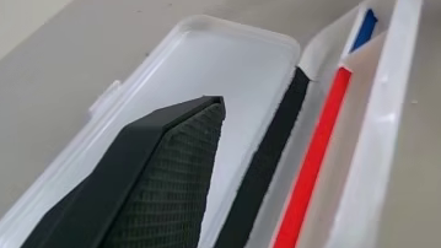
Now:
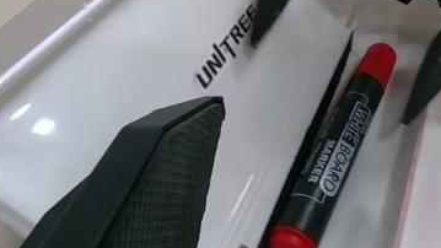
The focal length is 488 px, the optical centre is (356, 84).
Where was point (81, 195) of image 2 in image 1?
on the gripper
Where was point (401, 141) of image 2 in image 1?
hidden
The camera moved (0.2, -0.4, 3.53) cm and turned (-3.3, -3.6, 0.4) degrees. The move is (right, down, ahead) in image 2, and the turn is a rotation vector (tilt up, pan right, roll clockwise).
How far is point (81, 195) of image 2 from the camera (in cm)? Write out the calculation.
Same point in image 1: it moves with the camera, so can't triangulate
Estimated depth ≈ 6.4 cm
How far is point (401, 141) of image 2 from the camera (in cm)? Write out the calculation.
Same point in image 1: hidden, so can't triangulate
Estimated depth ≈ 22.4 cm
